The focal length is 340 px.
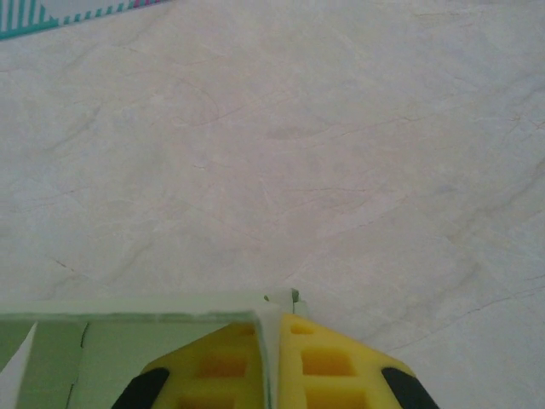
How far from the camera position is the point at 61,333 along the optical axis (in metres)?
0.224

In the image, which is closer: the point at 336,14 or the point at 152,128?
the point at 152,128

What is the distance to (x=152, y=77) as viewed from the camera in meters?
0.299

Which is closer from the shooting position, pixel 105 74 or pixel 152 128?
pixel 152 128

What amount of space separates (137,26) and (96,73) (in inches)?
2.53

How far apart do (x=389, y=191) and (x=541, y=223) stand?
9.3cm

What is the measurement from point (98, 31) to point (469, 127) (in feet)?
1.152

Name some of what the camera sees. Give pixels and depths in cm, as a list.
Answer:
- box [128,341]: 22.1 cm

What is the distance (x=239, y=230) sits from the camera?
0.233m

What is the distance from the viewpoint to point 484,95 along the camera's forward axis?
0.812ft

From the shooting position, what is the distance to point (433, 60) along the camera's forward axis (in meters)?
0.266

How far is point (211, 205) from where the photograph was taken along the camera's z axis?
0.243 m

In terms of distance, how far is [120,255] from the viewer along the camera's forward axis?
23.8cm

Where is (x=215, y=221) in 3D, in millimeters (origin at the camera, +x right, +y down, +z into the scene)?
(-38, 12, 238)

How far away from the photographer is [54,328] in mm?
225

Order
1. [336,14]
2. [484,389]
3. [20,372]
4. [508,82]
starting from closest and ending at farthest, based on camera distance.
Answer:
1. [484,389]
2. [20,372]
3. [508,82]
4. [336,14]

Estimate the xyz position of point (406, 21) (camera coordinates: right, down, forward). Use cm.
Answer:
(11.9, -15.8, 28.5)

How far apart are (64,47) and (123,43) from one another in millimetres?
64
